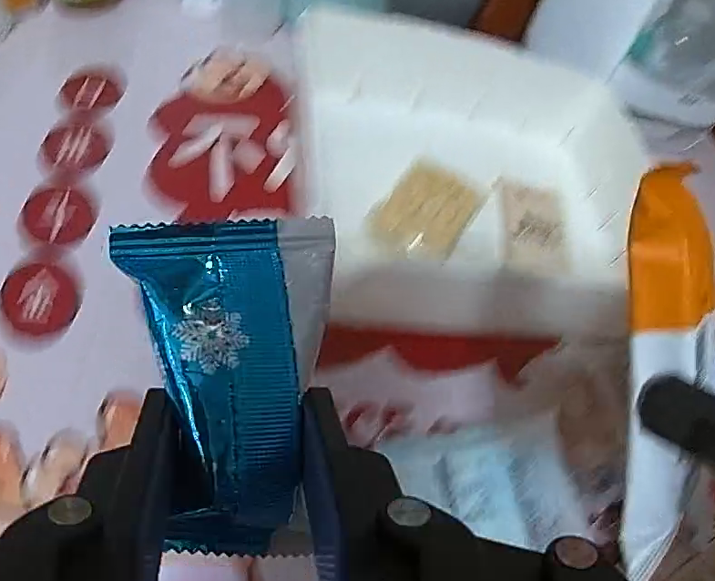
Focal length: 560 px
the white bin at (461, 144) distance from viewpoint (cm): 50.4
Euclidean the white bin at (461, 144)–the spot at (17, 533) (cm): 49.2
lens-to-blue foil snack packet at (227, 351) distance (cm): 11.0
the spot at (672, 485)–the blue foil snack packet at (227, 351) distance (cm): 14.0
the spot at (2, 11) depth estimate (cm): 42.5
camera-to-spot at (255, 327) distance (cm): 11.3
